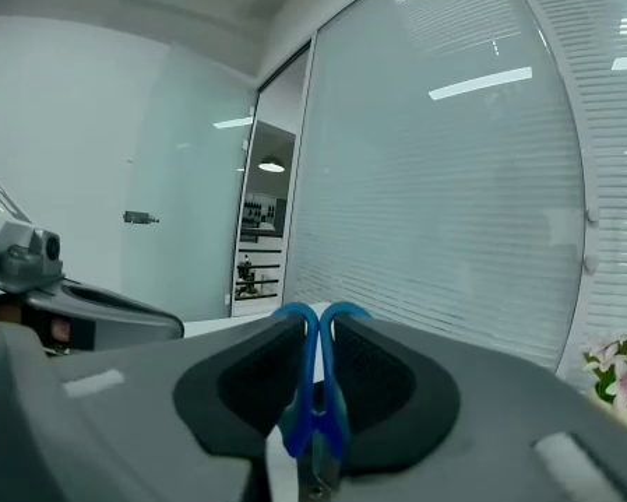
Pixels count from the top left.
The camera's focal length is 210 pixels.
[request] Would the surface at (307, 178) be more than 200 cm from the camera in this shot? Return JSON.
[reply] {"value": false}
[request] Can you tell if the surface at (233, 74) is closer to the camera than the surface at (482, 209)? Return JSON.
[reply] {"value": false}
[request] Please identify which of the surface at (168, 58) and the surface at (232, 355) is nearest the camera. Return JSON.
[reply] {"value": "surface at (232, 355)"}
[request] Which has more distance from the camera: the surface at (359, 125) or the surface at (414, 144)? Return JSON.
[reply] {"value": "surface at (359, 125)"}
